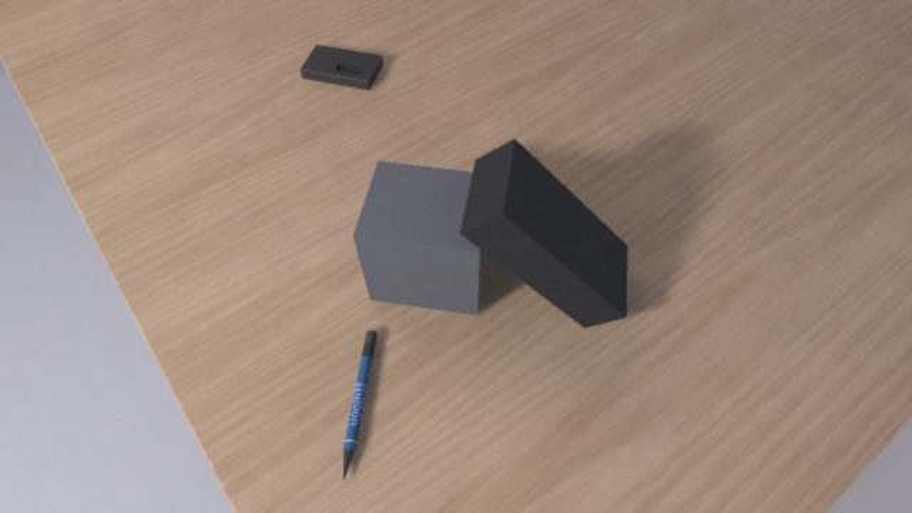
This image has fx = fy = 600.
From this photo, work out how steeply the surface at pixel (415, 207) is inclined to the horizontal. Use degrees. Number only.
0

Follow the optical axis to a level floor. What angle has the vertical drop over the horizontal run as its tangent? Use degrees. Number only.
56

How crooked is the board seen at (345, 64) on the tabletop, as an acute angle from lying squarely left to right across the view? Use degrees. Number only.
16

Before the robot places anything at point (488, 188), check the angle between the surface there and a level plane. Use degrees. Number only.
43

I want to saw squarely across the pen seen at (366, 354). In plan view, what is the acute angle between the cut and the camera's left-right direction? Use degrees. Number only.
7

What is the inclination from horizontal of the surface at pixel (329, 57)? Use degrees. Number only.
0

